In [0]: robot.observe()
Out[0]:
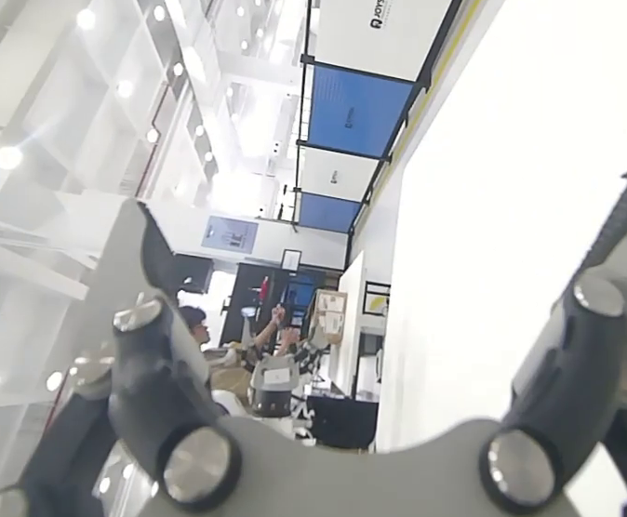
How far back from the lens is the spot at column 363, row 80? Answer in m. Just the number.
3.24
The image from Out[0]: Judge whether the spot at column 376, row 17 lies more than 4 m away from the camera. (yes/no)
No
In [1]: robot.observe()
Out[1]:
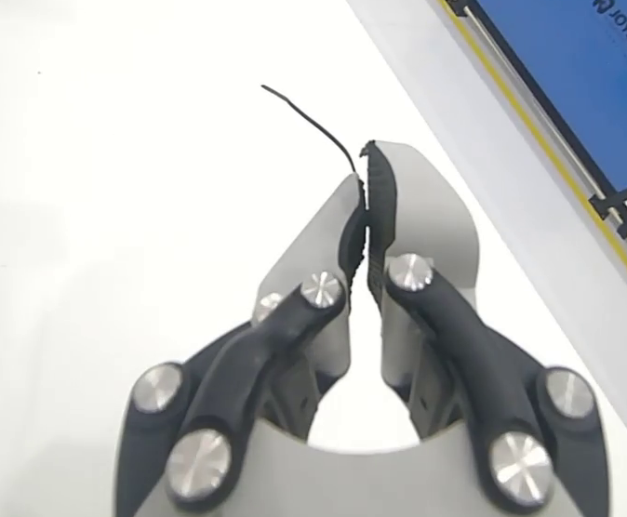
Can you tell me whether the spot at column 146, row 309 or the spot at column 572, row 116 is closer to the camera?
spot at column 146, row 309
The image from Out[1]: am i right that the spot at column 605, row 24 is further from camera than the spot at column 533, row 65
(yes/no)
No
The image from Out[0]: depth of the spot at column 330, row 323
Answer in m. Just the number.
2.07
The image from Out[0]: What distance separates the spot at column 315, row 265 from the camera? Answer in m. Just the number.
6.22
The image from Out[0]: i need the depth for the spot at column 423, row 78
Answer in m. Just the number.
3.09
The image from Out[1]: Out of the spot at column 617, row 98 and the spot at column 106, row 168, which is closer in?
spot at column 106, row 168
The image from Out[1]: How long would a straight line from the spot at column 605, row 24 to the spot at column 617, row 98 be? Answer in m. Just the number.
0.36
